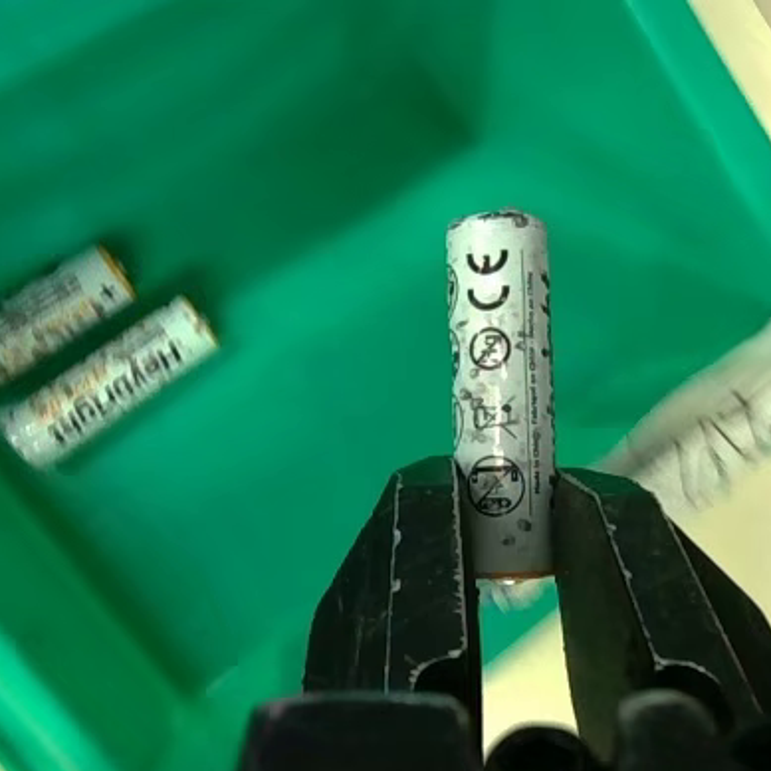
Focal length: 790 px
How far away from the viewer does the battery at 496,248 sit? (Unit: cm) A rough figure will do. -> 10 centimetres.
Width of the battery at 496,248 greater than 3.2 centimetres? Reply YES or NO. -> NO
